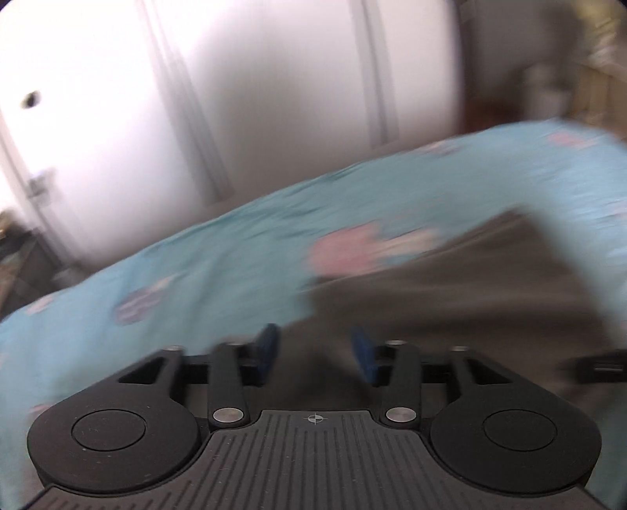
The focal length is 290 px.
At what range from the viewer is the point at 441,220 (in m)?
0.410

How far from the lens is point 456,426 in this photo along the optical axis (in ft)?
0.176

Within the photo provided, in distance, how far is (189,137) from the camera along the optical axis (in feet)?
3.984

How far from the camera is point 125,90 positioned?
0.958 m

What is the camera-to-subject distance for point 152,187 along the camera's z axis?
1300 millimetres

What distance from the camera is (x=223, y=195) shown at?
1442mm

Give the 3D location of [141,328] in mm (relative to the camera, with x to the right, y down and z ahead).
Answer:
(-256, 100, 371)

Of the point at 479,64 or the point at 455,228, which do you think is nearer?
the point at 455,228

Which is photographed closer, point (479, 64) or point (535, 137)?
point (535, 137)

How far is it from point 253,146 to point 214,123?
0.228 meters

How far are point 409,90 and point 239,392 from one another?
1.655 m

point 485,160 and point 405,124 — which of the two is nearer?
point 485,160

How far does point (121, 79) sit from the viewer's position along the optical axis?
0.914 m

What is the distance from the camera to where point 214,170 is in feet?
4.434

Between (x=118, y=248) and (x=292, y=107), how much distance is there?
123.8 centimetres

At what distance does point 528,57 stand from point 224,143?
2401 millimetres

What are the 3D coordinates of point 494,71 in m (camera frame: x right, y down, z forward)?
(1.628, -1.705, 1.873)
